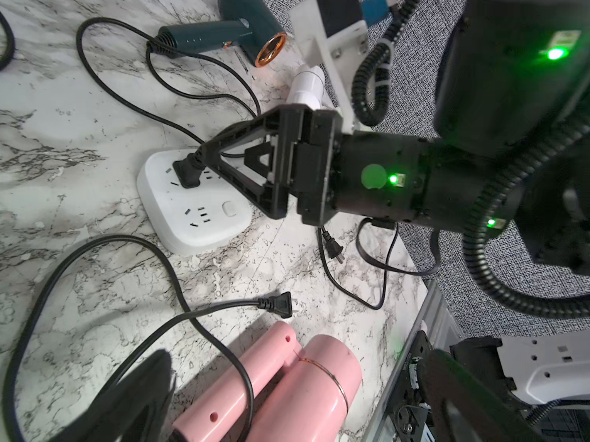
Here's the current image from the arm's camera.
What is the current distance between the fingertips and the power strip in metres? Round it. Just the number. 0.18
